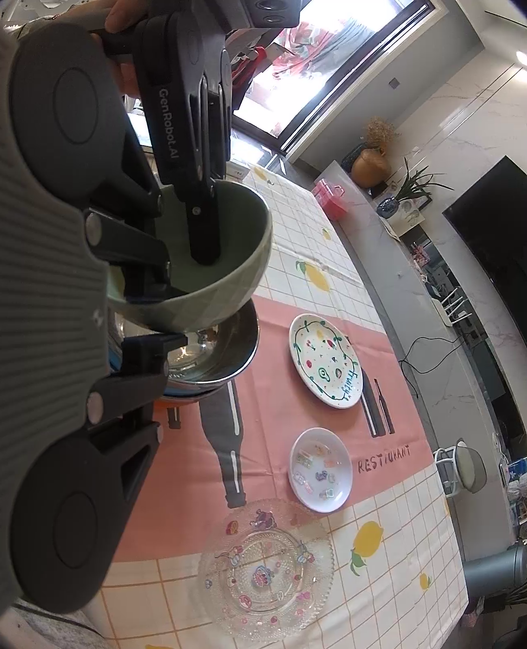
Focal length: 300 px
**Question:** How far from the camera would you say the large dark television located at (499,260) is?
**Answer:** It's roughly 135.6 cm from the lens.

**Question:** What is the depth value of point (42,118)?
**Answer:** Depth: 3.4 cm.

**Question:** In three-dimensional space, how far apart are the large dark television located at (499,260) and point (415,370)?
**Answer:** Looks like 86.7 cm.

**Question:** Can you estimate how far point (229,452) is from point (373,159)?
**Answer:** Around 251.0 cm, point to point.

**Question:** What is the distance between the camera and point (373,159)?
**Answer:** I'd estimate 208.0 cm.

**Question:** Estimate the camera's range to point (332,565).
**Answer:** I'd estimate 22.9 cm.

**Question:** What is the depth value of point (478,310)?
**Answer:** Its depth is about 151.5 cm.

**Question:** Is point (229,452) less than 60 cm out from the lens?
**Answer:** Yep.

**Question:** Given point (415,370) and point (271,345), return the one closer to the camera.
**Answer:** It's point (271,345).

